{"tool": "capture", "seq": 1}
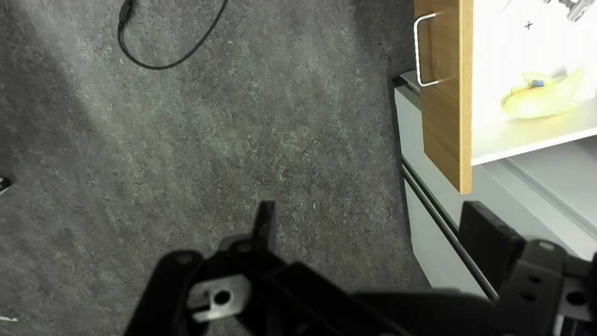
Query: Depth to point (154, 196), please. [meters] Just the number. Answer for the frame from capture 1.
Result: 1.60
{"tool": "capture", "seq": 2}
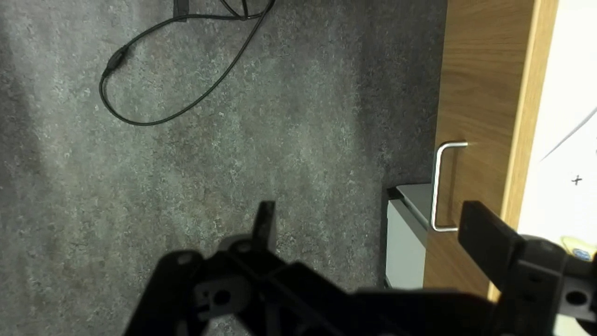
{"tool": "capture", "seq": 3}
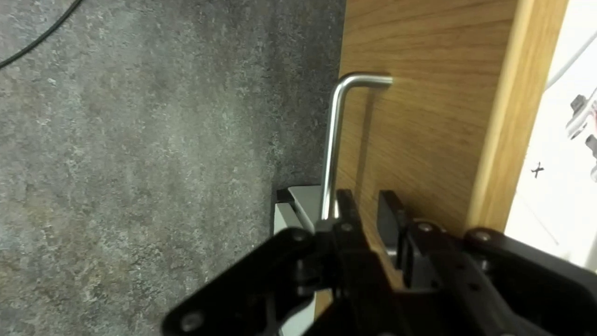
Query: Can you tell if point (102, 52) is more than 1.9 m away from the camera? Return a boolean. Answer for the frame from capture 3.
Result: false
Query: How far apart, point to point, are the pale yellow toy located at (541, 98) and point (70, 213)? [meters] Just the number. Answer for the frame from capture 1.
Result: 1.83
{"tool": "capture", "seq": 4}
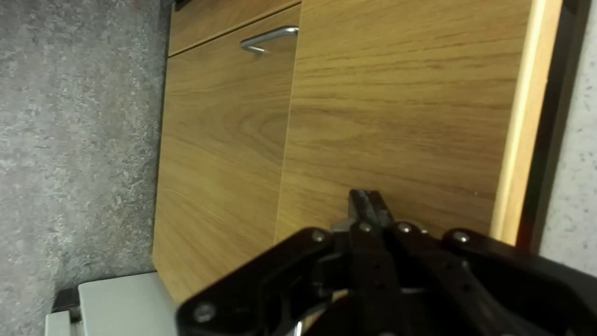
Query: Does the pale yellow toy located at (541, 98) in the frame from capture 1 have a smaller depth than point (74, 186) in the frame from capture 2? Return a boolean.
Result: true
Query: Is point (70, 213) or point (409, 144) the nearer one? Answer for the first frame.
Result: point (409, 144)
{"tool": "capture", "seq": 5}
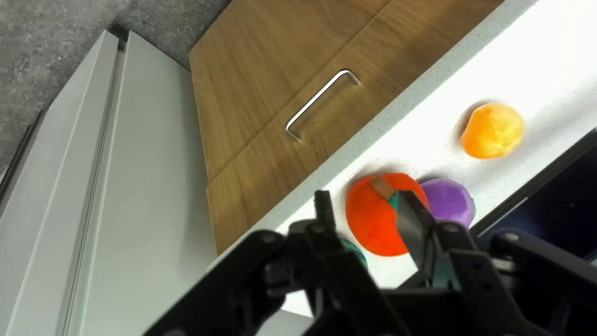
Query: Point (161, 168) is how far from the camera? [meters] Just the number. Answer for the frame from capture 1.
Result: 1.52
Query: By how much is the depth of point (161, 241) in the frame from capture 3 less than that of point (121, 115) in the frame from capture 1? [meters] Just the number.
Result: 0.33
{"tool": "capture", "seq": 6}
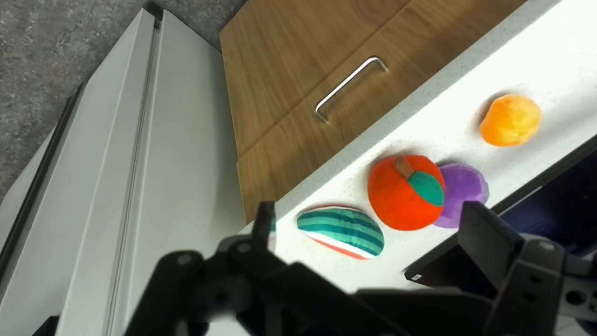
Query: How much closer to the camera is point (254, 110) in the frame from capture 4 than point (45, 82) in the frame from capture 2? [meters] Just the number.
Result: 0.72
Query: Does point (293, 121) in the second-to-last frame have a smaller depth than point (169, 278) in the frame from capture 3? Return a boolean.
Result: true
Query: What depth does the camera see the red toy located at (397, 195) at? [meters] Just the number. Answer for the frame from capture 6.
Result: 0.34
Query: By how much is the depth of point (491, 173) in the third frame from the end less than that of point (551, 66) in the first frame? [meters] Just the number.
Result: 0.43
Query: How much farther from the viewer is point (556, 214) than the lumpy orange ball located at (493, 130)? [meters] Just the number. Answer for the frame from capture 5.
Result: 0.16
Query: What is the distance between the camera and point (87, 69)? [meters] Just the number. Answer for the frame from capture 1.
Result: 1.28
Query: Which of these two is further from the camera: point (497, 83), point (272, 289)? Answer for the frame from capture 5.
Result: point (497, 83)
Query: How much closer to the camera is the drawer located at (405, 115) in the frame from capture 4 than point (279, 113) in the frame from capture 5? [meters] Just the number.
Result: 0.30
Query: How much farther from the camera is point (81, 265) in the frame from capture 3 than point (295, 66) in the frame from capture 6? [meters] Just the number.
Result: 0.43
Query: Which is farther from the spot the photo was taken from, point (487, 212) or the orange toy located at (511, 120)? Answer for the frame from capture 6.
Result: orange toy located at (511, 120)
